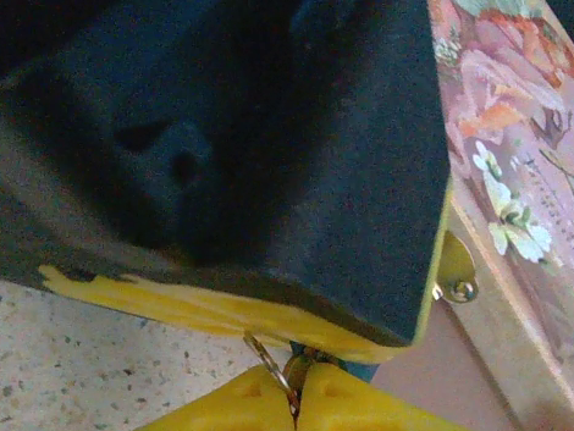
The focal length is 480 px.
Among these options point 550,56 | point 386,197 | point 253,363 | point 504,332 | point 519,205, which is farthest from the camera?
point 550,56

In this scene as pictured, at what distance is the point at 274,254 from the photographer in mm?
43

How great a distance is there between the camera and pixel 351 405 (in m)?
0.074

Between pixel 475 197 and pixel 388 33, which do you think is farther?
pixel 475 197

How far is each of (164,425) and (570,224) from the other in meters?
0.150

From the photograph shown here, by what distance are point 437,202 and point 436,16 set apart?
107mm

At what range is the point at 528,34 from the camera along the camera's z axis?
0.664ft

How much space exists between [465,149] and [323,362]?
7.9cm

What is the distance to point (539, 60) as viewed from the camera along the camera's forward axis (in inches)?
7.84

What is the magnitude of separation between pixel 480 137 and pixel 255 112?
0.364 ft

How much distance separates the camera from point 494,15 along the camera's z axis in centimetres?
18.7

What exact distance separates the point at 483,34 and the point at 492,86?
2.4 centimetres

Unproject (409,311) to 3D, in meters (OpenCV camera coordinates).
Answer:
(0.016, 0.012, 0.062)

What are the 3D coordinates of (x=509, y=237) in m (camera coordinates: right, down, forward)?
(0.063, 0.006, 0.133)

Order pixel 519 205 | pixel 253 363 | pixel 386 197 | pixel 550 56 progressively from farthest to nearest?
1. pixel 550 56
2. pixel 253 363
3. pixel 519 205
4. pixel 386 197

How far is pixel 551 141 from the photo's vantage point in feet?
0.577

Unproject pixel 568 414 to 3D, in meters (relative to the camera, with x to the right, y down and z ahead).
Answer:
(0.071, 0.050, 0.119)

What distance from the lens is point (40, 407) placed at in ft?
0.417

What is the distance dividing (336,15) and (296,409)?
58 mm

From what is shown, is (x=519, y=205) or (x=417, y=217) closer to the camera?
(x=417, y=217)

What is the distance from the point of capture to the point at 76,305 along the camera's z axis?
0.464 feet

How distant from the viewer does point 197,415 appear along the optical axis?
0.072 m

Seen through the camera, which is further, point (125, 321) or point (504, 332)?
point (125, 321)
